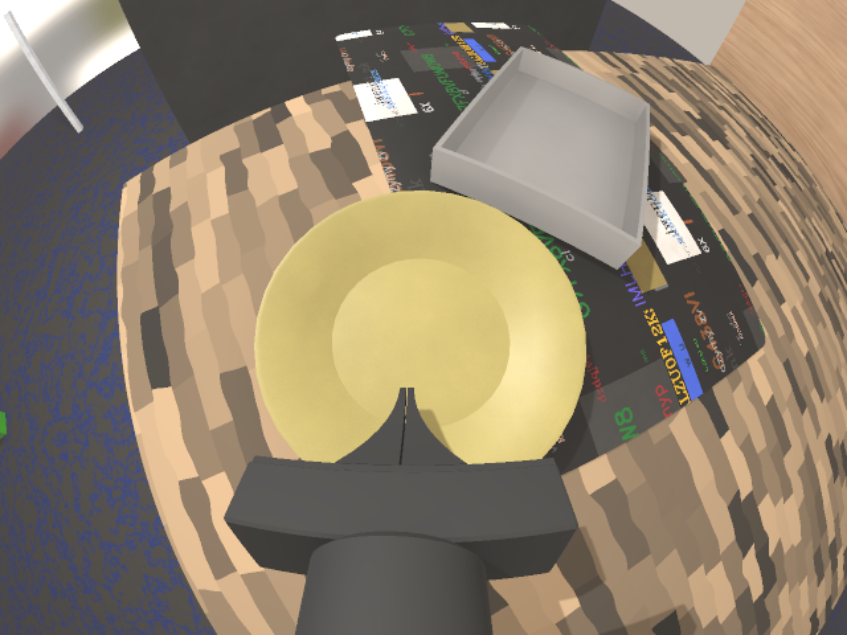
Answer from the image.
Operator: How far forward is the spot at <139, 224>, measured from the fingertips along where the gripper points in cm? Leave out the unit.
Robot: 9.2
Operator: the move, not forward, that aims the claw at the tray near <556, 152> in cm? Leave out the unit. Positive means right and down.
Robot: (+11.1, -11.1)
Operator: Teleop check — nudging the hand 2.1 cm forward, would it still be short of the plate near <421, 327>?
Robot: yep
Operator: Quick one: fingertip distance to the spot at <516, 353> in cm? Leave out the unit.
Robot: 6.0
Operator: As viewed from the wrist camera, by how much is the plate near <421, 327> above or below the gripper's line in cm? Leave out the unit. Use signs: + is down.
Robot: -1.5
